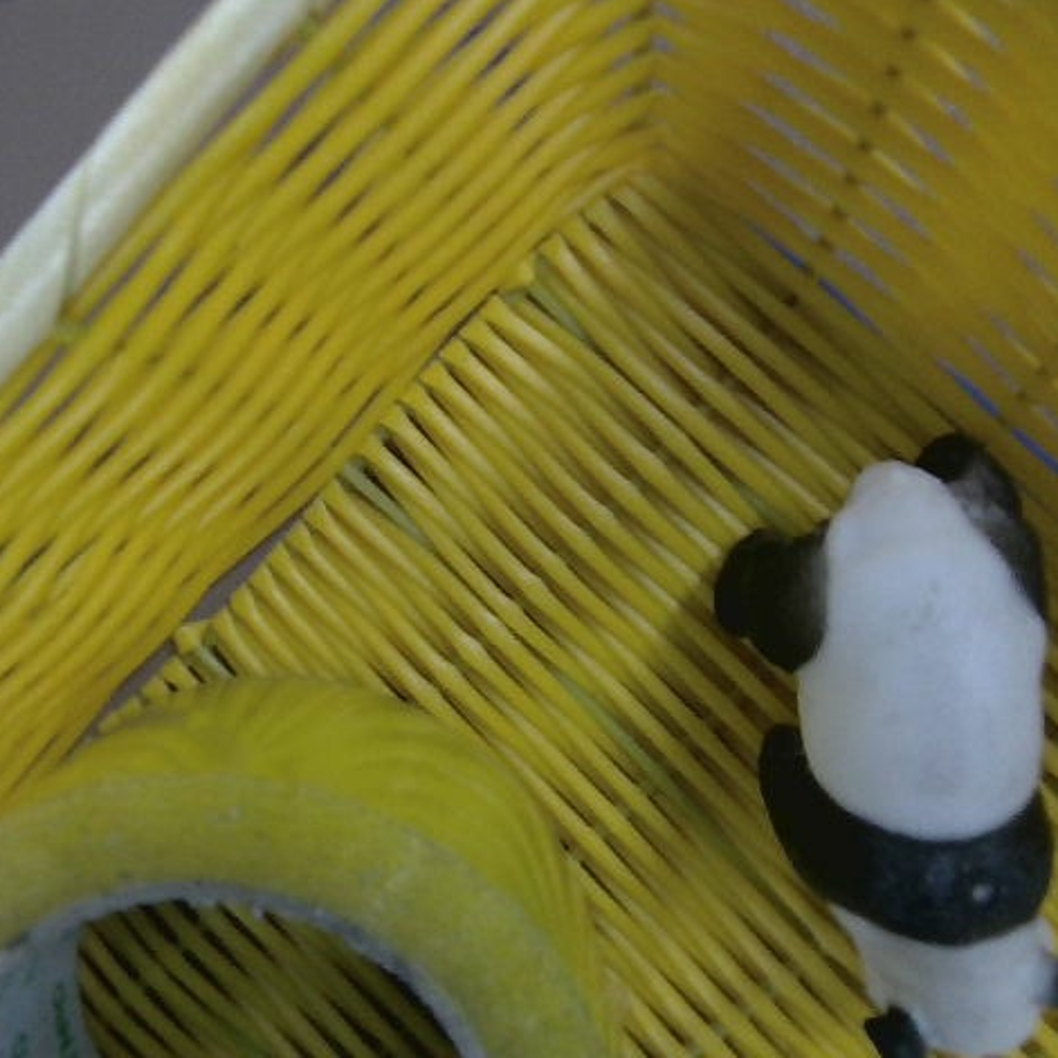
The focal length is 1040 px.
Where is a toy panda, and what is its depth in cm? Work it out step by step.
Pixel: (906, 618)
Edges: (765, 797), (1044, 726)
Size in the image = √((1044 - 765)² + (797 - 726)²) = 288 px
Real size ≈ 3.7 cm
Distance from the camera = focal length × real size / size in the image = 1040 × 3.7 / 288 = 13.4 cm
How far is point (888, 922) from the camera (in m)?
0.132
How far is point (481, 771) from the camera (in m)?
0.166
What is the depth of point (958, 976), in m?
0.132
